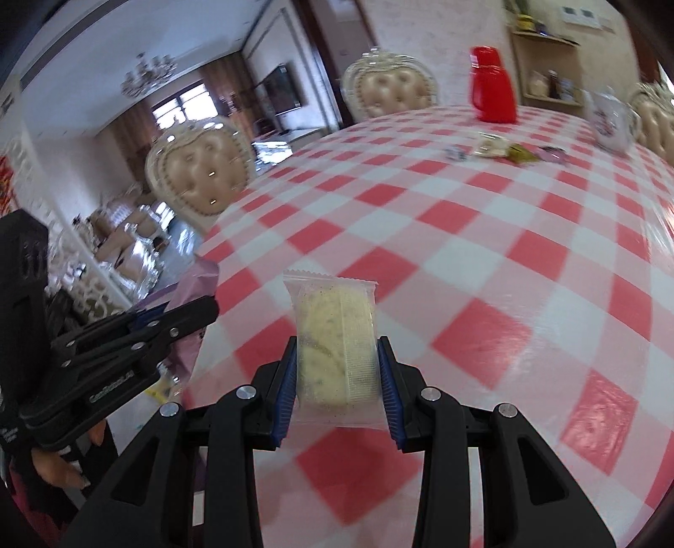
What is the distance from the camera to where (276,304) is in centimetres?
23.7

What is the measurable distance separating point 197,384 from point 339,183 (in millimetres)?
363

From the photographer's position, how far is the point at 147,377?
89 millimetres

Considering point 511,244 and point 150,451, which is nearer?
point 150,451

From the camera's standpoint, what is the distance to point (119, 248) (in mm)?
1898

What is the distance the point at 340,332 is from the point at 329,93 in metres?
2.926

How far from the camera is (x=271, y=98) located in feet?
11.320

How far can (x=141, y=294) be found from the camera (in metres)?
1.679

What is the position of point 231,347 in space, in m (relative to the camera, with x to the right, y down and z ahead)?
(-0.095, 0.061, 0.213)

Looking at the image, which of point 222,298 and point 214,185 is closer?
point 222,298

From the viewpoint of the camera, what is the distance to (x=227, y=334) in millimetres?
226

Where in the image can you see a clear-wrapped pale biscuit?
(335,337)

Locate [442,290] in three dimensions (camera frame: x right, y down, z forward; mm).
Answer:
(83, 8, 193)

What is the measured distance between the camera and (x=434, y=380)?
14.4 cm

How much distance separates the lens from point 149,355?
0.095m

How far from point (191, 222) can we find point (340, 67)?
237.1cm

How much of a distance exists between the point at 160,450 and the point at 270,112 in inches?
197.68

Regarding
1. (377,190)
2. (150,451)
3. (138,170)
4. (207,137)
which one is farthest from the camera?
(138,170)
